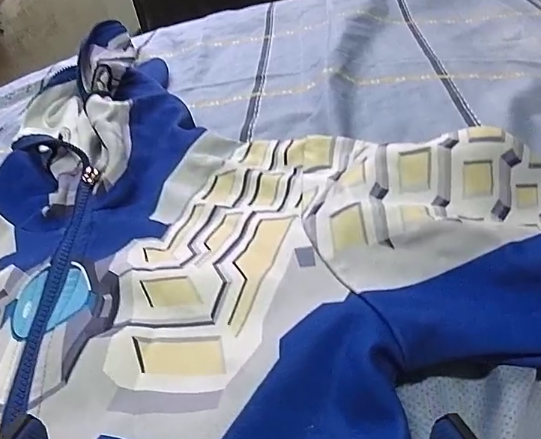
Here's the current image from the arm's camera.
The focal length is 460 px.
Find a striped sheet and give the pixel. (504, 85)
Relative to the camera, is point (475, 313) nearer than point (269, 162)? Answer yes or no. yes
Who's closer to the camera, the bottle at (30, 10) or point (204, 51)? not in view
